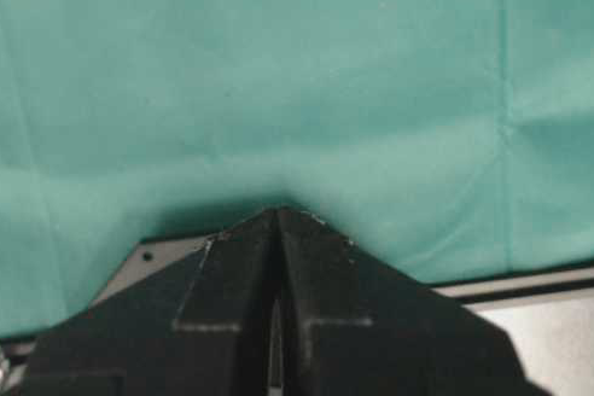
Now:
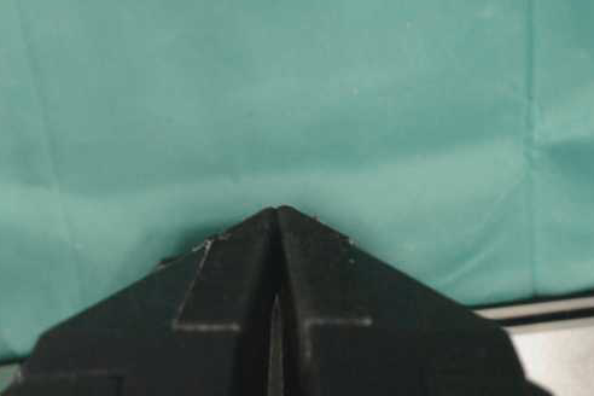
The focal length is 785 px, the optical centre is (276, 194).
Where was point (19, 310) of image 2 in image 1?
[1, 292]
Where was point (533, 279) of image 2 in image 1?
[508, 253]
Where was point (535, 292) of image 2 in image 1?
[510, 266]
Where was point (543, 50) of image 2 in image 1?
[516, 29]
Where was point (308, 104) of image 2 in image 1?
[285, 84]
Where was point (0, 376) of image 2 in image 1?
out of view
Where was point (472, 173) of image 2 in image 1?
[447, 151]
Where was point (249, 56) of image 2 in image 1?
[226, 36]
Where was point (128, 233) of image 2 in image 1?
[108, 214]
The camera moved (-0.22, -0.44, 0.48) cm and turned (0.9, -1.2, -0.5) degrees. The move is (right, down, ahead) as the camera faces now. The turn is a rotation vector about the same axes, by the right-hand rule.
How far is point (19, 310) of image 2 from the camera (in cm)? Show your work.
Match in image 1: (1, 292)
Lens distortion: small
Corrected for the turn = (1, 292) rotated by (-0.9, 1.2, 0.5) degrees = (18, 301)
Parallax in y = 301 - 310 = -9 px, too small to triangulate
Depth by eye ≈ 42.0 cm
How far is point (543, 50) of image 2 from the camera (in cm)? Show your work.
Match in image 1: (516, 29)
Lens distortion: small
Corrected for the turn = (516, 29) rotated by (-0.9, 1.2, 0.5) degrees = (535, 43)
Parallax in x = 535 - 543 = -8 px, too small to triangulate
Depth by eye ≈ 38.5 cm
